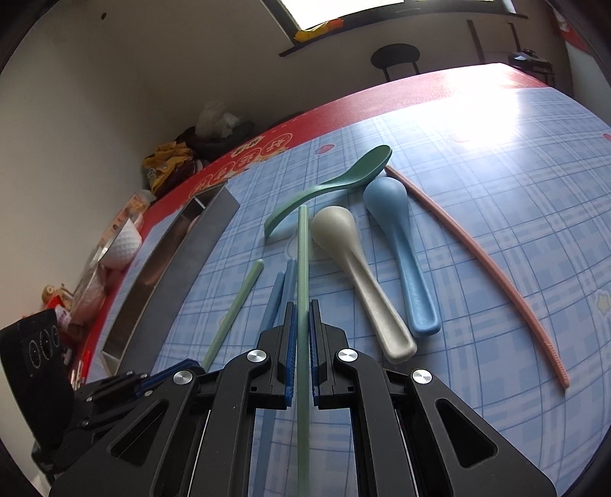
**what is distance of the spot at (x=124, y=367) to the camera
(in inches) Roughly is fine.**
Its depth is about 7 inches.

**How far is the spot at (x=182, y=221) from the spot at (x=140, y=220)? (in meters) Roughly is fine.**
That's roughly 0.44 meters.

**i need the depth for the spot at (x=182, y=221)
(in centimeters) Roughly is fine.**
About 32 centimeters from the camera.

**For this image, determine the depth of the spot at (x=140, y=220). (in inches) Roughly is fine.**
I'd say 24 inches.

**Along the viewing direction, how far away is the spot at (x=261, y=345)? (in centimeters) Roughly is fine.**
I'd say 9 centimeters.

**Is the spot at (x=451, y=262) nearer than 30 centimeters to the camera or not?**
yes

